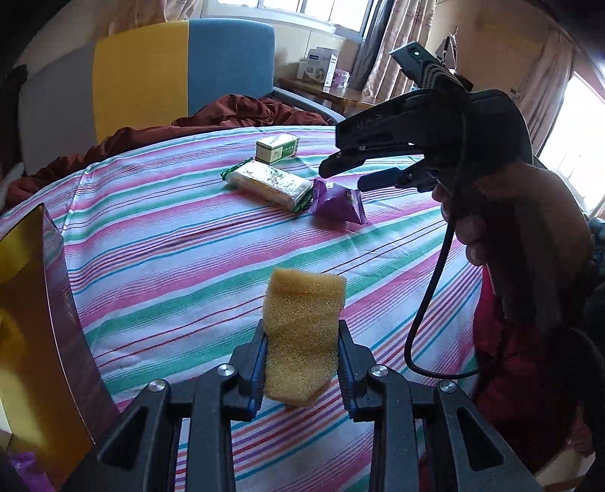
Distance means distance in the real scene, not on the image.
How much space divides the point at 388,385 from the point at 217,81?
0.999 meters

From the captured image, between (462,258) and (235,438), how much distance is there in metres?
0.325

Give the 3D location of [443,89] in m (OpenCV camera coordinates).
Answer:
(0.079, -0.097, 0.082)

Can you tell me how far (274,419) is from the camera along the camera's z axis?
0.392 ft

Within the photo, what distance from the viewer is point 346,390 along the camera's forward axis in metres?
0.074

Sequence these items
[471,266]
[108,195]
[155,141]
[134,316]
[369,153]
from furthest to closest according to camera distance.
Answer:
[155,141] → [471,266] → [108,195] → [369,153] → [134,316]

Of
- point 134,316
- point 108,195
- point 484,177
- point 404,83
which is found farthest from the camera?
point 404,83

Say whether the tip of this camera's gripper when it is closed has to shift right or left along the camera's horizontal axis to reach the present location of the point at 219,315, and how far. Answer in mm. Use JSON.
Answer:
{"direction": "left", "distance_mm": 58}

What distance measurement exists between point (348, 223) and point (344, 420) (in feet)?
0.664

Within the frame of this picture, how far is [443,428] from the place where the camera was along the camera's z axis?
4.5 centimetres

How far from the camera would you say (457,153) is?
0.332 feet

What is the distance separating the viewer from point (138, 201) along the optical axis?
0.217 m

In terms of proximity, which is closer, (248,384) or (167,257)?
(248,384)

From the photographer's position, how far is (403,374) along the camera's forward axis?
152 mm

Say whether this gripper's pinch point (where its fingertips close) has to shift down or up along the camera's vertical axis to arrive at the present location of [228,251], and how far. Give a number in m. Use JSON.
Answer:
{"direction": "up", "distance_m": 0.046}

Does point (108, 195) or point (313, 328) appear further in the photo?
point (108, 195)

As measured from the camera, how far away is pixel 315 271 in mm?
203

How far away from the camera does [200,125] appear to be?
44.4cm

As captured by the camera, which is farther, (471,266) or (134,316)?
(471,266)

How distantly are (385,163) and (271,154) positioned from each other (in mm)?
248

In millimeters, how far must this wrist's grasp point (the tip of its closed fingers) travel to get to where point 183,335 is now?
82

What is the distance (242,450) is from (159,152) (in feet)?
1.320

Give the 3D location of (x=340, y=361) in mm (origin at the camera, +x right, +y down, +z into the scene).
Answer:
(17, 40, 91)

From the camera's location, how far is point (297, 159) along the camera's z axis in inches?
13.44

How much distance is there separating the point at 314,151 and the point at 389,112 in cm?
28.9

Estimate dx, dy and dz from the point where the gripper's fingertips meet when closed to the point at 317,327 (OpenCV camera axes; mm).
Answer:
(8, -5, -23)

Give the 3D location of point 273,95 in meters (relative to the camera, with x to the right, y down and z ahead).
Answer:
(-0.118, -0.730, 0.804)
